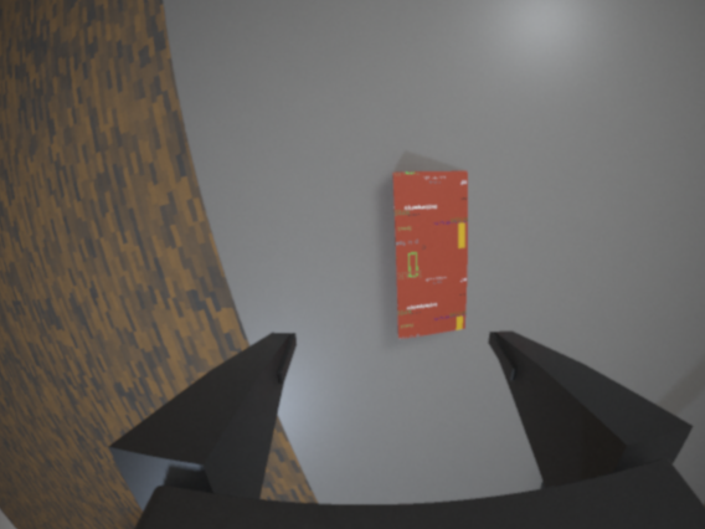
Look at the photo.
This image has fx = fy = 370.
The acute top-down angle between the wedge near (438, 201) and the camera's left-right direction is 86 deg.
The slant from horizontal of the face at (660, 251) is 0 deg.
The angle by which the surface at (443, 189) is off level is 15 deg.
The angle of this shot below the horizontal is 74 deg.
